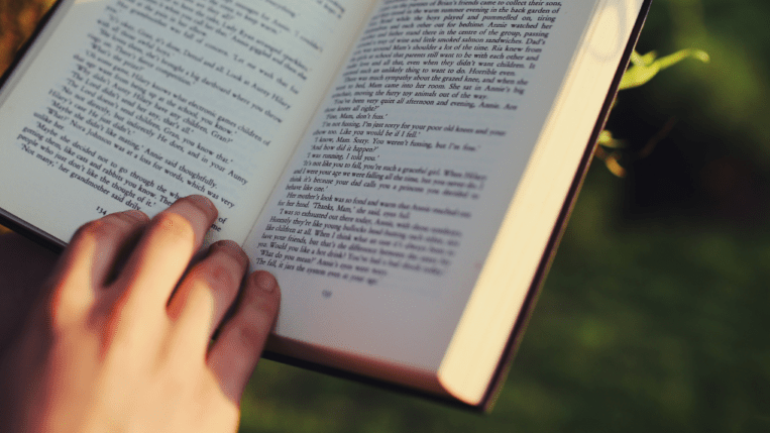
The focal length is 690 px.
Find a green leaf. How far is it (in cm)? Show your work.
Position in the image: (655, 65)
Edges: (619, 82), (706, 52)
Apparent size = √((706 - 619)² + (82 - 52)²) = 92 px
Real size ≈ 4.7 cm
Depth = focal length × real size / apparent size = 690 × 4.7 / 92 = 35.2 cm
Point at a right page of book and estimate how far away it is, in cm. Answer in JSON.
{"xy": [426, 146], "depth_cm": 29.6}
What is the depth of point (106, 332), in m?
0.24
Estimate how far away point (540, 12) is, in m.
0.31
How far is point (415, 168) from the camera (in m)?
0.29
